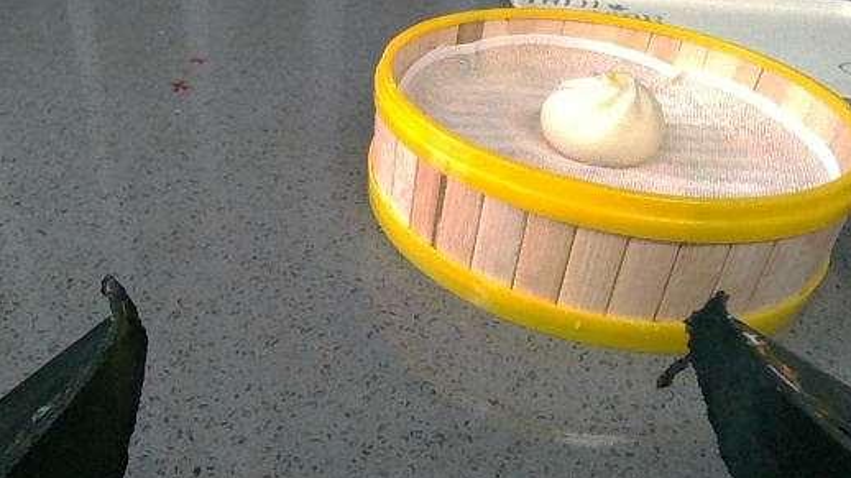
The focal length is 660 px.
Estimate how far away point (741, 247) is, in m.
0.22
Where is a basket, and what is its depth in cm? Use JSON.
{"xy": [620, 216], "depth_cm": 21.8}
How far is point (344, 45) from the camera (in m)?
0.52
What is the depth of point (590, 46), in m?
0.40
